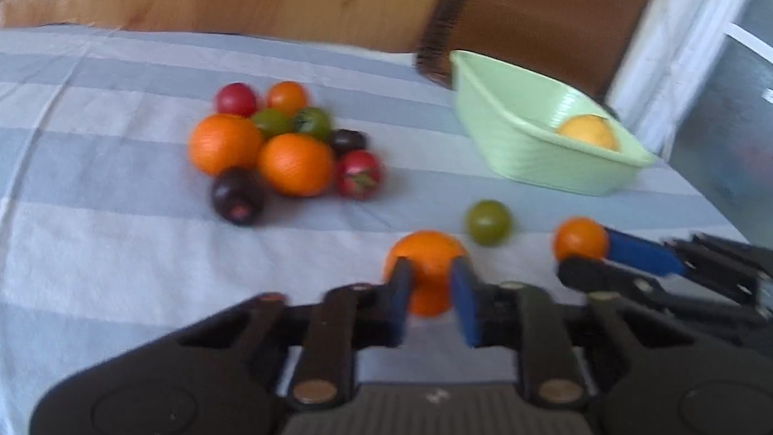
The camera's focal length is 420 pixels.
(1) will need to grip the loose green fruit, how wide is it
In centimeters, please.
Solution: Something like 3 centimetres.
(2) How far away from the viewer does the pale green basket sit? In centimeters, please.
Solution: Maybe 30 centimetres.
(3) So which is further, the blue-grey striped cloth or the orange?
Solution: The blue-grey striped cloth, by depth.
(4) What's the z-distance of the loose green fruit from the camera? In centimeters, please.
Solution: Estimated at 23 centimetres.
